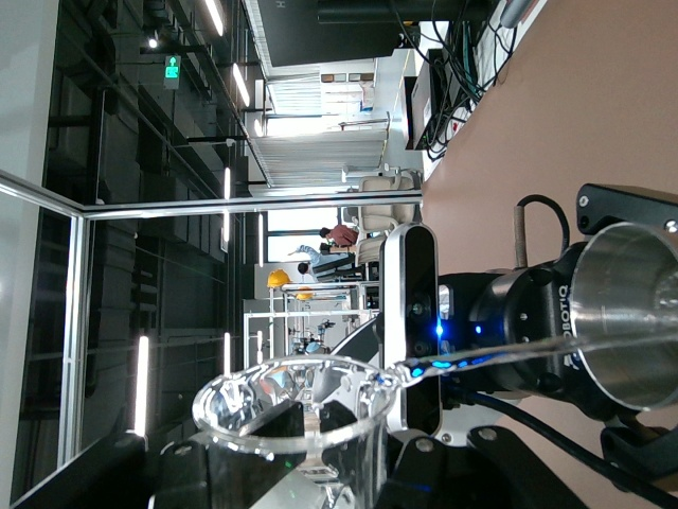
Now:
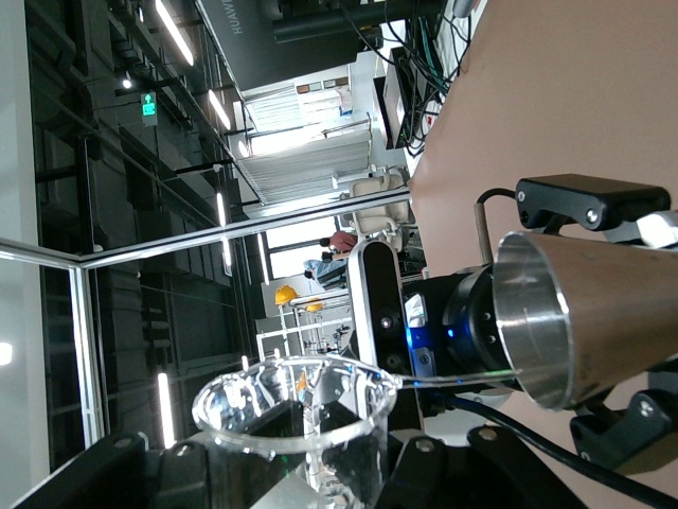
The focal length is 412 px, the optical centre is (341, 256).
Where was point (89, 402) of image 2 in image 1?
[71, 351]
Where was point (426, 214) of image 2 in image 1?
[435, 219]
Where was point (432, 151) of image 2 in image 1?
[453, 157]
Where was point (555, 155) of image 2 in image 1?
[581, 177]
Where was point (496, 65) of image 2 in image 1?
[535, 79]
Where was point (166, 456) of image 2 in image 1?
on the gripper
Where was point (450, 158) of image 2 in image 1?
[470, 167]
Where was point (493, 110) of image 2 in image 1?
[523, 124]
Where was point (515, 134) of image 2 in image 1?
[543, 150]
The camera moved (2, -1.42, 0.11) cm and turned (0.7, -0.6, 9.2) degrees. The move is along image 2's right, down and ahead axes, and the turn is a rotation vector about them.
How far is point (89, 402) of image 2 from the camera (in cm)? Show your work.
Same point in image 1: (71, 351)
Lens distortion: small
With the camera's turn undone = (71, 351) rotated by (-0.7, 0.6, -9.2) degrees = (95, 397)
Shift in x = 95 - 89 = 6 px, too small to triangulate
Estimated depth ≈ 127.1 cm
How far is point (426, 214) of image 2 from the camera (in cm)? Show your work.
Same point in image 1: (435, 219)
Lens distortion: small
With the camera's turn undone = (435, 219) rotated by (-0.7, 0.6, -9.2) degrees = (433, 209)
Shift in x = 433 - 426 = 7 px, too small to triangulate
Estimated depth ≈ 121.4 cm
